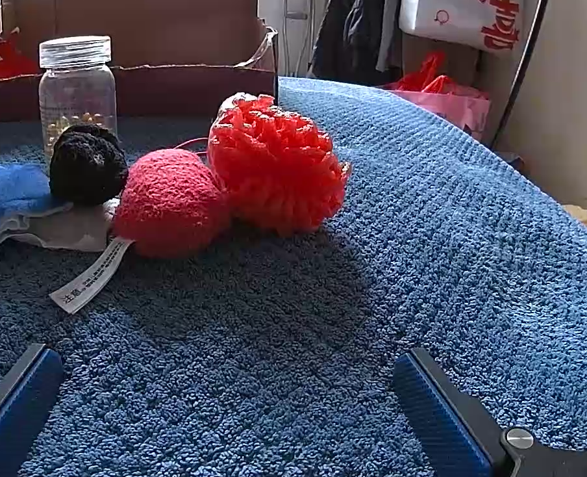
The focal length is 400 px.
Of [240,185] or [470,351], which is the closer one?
[470,351]

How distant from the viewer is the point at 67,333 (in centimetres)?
11.2

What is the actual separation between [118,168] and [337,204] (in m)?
0.096

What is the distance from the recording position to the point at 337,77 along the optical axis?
122.7cm

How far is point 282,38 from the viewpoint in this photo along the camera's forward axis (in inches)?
76.55

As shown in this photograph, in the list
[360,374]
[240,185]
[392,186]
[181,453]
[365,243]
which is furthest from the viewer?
[392,186]

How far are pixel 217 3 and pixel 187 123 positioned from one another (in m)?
0.306

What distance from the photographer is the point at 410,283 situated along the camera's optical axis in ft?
0.536

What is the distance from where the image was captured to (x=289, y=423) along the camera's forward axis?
10.1 cm

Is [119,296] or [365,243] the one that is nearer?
[119,296]

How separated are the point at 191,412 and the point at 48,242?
0.312ft

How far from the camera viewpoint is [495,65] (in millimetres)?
1122

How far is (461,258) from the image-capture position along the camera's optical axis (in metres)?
0.187

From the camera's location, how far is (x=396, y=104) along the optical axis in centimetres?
47.3

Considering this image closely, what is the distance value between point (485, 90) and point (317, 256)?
132.0 centimetres

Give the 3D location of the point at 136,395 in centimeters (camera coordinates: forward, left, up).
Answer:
(9.9, 4.2, -4.4)

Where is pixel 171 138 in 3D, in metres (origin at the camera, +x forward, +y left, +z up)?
(0.277, 0.087, 0.074)

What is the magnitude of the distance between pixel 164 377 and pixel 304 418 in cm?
4.2

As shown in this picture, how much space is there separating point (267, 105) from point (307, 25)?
2013mm

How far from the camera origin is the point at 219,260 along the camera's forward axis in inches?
6.25

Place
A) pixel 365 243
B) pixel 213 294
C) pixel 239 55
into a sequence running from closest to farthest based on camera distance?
1. pixel 213 294
2. pixel 365 243
3. pixel 239 55

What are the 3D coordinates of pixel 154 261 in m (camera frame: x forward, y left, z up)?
(0.151, 0.054, -0.009)

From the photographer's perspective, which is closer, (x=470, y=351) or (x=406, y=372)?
(x=406, y=372)
